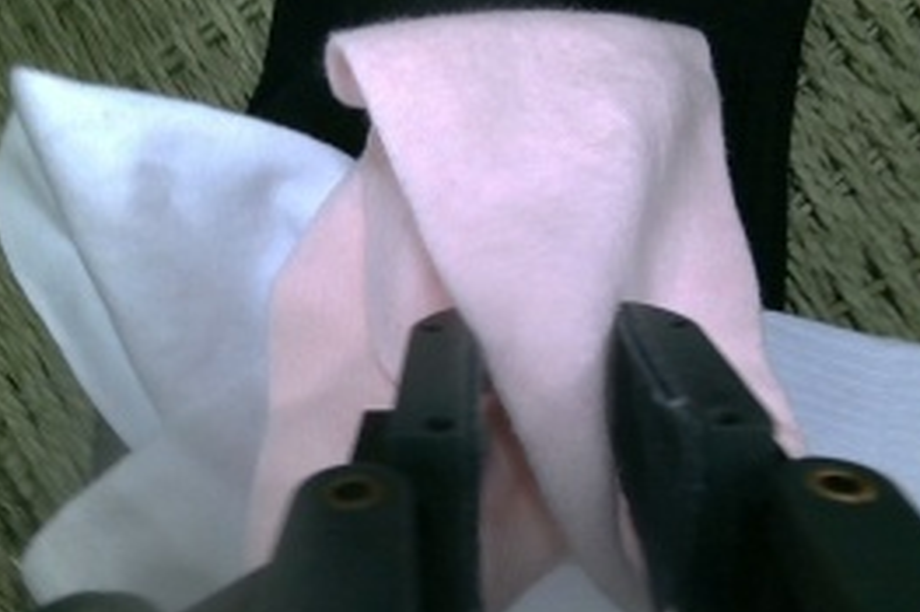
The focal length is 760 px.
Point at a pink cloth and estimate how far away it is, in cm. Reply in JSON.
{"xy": [529, 208], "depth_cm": 9.8}
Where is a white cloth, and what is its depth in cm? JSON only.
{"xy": [159, 194], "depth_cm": 14.3}
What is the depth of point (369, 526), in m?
0.07
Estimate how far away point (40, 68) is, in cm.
17.8
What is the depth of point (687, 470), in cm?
7.4
